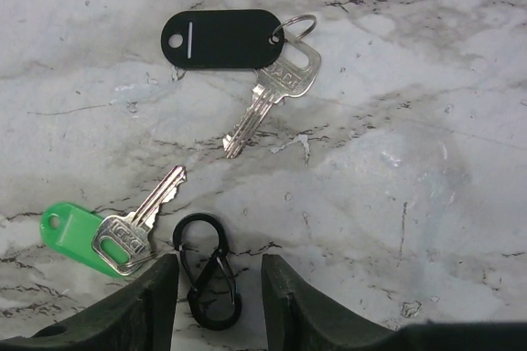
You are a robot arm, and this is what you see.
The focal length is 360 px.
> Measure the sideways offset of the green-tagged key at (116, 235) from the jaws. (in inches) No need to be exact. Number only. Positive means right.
-2
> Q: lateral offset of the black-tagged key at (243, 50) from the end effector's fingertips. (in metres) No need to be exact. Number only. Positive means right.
0.01
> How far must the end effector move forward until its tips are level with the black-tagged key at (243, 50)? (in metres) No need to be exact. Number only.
0.06
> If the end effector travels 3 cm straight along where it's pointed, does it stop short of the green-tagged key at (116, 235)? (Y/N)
N.
